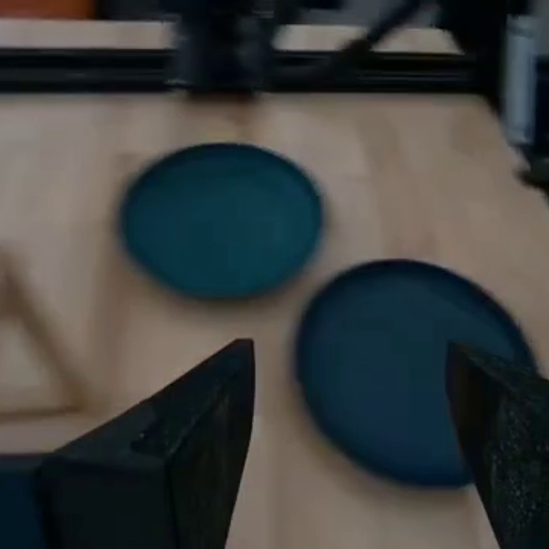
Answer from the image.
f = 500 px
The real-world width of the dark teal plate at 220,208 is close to 187 millimetres.
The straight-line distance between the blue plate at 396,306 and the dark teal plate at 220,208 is 200 millimetres.
